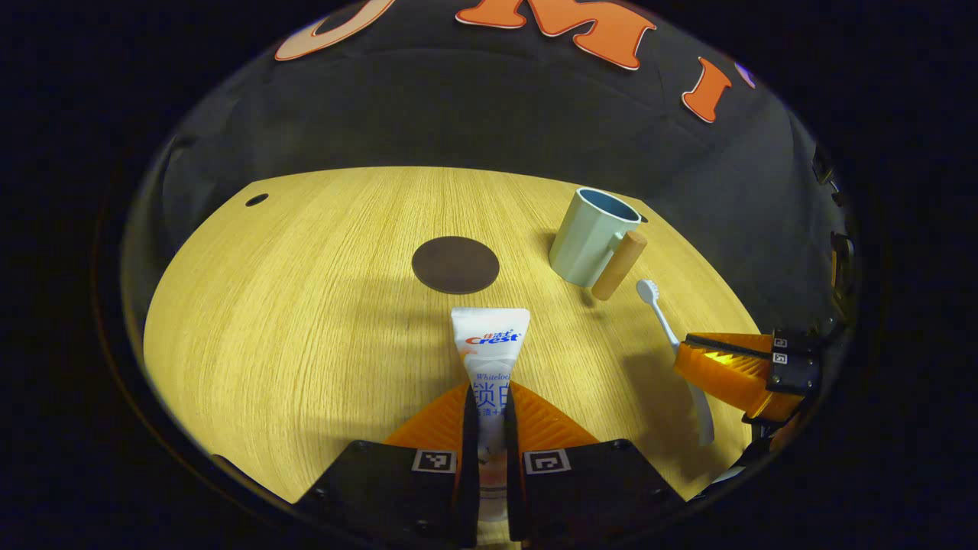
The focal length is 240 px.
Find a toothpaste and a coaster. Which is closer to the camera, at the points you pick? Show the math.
Toothpaste: at (489, 347), depth ≈ 12.4 cm
Coaster: at (455, 264), depth ≈ 27.0 cm
Comparison: 12.4 < 27.0
Answer: toothpaste
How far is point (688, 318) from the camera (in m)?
0.28
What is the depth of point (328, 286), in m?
0.21
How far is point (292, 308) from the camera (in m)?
0.18
